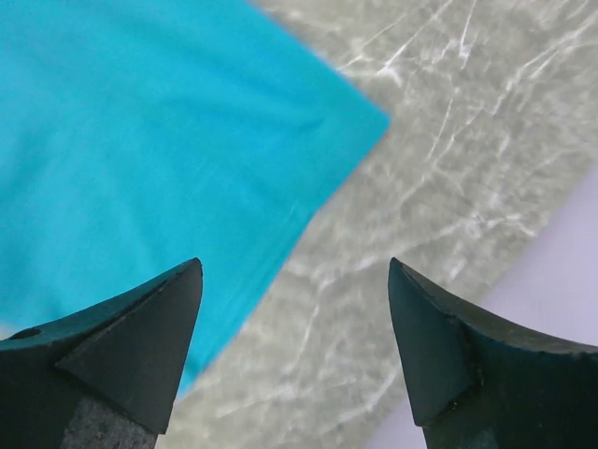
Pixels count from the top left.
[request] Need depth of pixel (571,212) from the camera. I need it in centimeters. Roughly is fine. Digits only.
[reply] 40
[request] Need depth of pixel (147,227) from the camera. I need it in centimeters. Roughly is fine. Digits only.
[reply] 30
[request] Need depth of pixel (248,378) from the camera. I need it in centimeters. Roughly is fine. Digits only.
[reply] 38
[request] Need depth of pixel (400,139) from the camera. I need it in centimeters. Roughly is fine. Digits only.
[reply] 33
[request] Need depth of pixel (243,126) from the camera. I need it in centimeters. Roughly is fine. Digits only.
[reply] 29
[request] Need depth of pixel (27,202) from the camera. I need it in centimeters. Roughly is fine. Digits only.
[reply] 27
